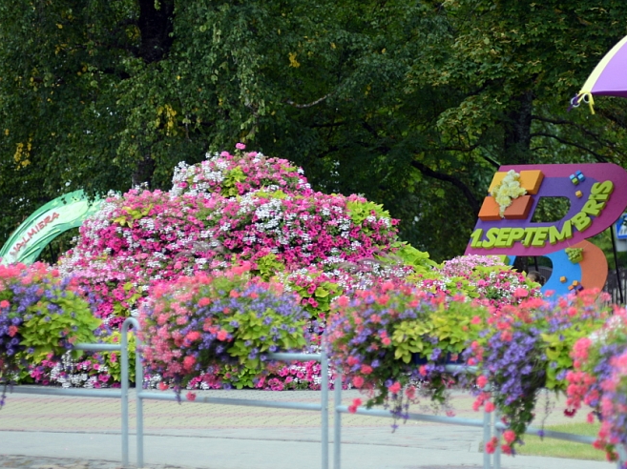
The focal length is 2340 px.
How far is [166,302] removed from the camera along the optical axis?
1558cm

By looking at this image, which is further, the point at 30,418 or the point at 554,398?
the point at 30,418

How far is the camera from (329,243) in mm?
29971

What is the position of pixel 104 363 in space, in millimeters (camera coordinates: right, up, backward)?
(-2473, -1530, -27658)

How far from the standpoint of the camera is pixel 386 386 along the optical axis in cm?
1373

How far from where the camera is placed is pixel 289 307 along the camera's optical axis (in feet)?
50.6

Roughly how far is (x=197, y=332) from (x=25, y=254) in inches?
1356

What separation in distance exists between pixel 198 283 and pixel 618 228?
39.1m

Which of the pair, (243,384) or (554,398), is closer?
(554,398)

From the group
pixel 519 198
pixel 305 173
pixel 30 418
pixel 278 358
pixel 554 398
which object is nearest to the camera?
pixel 554 398

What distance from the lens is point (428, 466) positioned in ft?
56.0

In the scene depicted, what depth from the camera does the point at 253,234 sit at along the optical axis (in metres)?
29.4

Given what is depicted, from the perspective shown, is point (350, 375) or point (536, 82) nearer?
point (350, 375)

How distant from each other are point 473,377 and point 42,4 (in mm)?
33013

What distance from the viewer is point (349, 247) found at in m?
30.3

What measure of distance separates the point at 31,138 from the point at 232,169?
17.7 meters

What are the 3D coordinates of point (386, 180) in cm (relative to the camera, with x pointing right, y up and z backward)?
(181, 133, -5770)

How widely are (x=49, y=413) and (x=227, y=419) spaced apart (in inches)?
93.5

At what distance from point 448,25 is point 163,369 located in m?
38.3

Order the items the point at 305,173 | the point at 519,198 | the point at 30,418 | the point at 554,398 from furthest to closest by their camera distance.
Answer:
the point at 305,173, the point at 519,198, the point at 30,418, the point at 554,398

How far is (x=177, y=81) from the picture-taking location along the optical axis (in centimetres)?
4445

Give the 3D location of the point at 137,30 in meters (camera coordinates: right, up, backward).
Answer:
(-3.80, 4.41, -50.60)

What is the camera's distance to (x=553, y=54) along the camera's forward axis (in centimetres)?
4734
